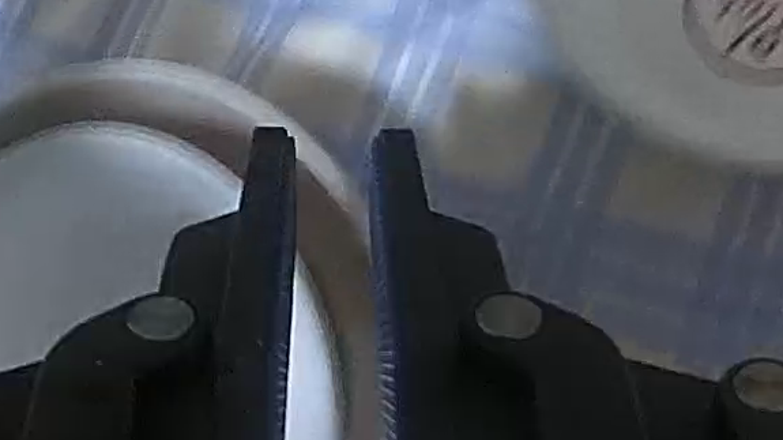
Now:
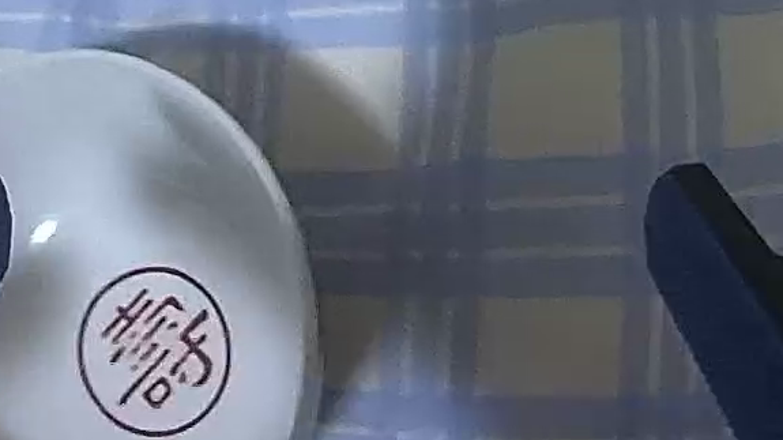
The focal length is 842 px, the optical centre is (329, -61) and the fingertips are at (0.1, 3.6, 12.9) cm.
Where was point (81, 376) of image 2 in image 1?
[681, 26]
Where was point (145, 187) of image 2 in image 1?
out of view
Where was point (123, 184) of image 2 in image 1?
out of view
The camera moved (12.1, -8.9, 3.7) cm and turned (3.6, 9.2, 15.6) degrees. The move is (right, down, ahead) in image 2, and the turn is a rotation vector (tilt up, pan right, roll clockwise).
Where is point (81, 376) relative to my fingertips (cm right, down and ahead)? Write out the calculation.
Same point in image 1: (681, 26)
Lens distortion: too large to triangulate
Depth ≈ 17.6 cm
Right of the camera ≈ -6.0 cm
Down from the camera ≈ 10.5 cm
From the fingertips = (right, down, depth) − fingertips = (-6.0, 10.5, 17.6) − (0.1, 3.6, 12.9) = (-6.1, 6.9, 4.7) cm
Between the fingers? no
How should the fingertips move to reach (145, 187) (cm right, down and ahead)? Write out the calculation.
Same point in image 1: out of view, so can't triangulate
Depth ≈ 17.8 cm
Right of the camera ≈ -4.1 cm
Down from the camera ≈ 5.5 cm
From the fingertips = (right, down, depth) − fingertips = (-4.1, 5.5, 17.8) − (0.1, 3.6, 12.9) = (-4.2, 1.9, 4.9) cm
Between the fingers? no
